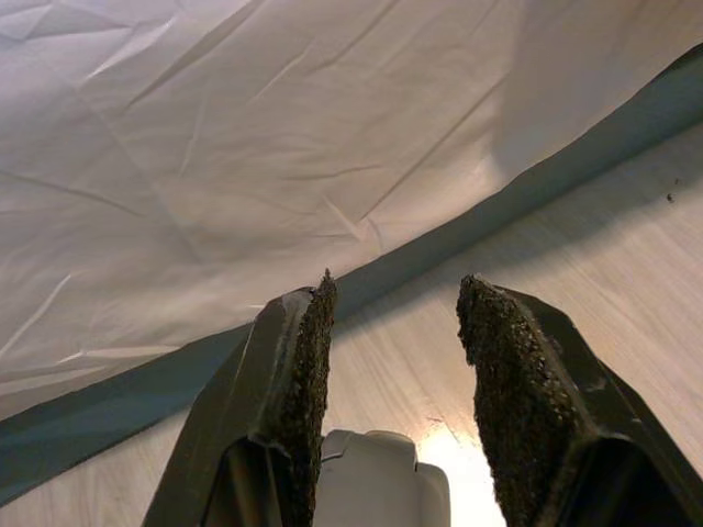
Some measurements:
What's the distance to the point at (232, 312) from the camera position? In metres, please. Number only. 0.320
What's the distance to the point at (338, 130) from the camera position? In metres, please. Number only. 0.250
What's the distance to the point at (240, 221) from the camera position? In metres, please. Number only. 0.266
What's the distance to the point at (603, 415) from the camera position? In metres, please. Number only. 0.060
